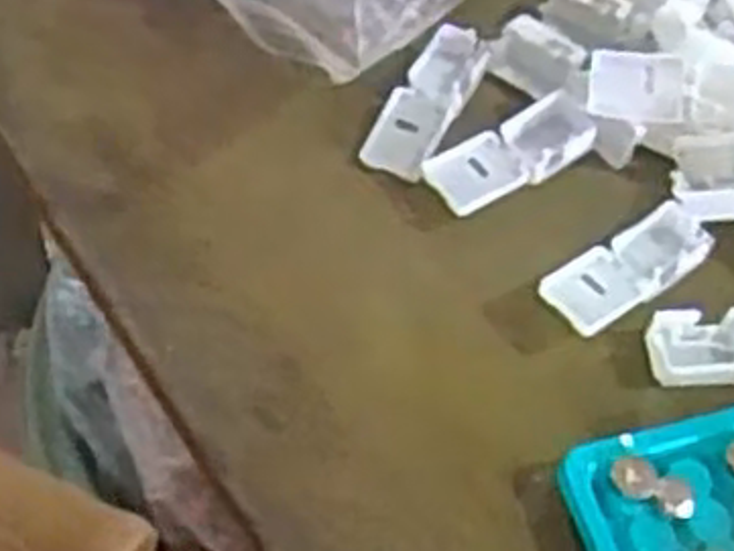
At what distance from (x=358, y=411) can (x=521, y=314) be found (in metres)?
0.055

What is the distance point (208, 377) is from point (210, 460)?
22 mm

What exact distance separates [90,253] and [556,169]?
0.138m

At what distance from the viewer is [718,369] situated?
1.222 feet

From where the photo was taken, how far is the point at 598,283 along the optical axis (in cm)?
37.9

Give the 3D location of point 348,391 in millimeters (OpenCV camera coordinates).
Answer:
(-5, 31, 369)

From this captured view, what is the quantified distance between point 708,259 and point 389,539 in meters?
0.125

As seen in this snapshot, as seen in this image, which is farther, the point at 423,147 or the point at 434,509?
the point at 423,147

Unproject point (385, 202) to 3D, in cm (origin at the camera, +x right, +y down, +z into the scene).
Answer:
(0.5, -2.1, 39.9)

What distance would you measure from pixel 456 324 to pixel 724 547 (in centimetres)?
9.2

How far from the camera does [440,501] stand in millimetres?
352

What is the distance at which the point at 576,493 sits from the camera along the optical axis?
0.348 metres

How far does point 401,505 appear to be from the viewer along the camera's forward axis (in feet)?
1.152

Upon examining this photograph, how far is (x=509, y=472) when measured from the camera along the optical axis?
35.8 centimetres

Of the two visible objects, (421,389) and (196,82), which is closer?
(421,389)

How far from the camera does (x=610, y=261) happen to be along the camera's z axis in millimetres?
384

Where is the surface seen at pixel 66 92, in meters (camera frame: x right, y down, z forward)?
(-0.093, -0.056, 0.417)

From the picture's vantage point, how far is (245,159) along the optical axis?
0.402 m

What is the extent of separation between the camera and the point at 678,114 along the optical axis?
1.292 ft

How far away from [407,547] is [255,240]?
98 millimetres

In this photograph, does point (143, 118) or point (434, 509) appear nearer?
point (434, 509)
